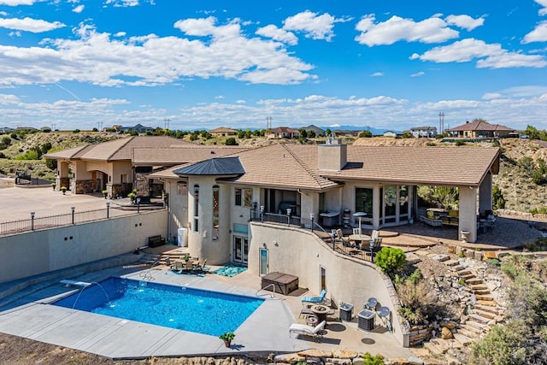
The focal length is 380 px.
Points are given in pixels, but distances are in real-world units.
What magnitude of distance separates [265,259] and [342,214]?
5.54m

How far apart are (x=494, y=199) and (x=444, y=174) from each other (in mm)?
16040

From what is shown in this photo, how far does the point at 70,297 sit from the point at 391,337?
15.5 metres

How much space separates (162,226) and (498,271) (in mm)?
21277

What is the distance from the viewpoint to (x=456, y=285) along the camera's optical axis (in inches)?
648

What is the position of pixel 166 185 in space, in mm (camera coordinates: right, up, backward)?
(-8039, -256, -28141)

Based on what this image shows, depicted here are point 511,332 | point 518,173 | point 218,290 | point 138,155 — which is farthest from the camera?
point 518,173

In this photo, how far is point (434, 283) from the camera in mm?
16297

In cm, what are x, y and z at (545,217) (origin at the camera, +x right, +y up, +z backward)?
(2041, -263, -2816)

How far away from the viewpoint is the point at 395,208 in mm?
23719

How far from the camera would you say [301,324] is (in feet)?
52.3

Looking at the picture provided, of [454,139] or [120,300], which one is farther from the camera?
[454,139]

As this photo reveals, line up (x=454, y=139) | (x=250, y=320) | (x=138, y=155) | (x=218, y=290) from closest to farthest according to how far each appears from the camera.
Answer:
(x=250, y=320) < (x=218, y=290) < (x=138, y=155) < (x=454, y=139)

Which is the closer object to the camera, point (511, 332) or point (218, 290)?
point (511, 332)

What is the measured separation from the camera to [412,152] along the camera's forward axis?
24.6 meters

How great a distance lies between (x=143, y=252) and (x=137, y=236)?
128 centimetres

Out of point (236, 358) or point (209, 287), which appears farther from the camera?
point (209, 287)

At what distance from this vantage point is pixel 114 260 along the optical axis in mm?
23844

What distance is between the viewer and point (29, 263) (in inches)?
802

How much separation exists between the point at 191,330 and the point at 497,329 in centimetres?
1180

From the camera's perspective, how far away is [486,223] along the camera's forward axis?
22688 millimetres

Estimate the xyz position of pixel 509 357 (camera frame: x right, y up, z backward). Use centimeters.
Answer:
(789, -585, -1254)

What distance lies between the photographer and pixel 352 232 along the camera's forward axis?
2175cm
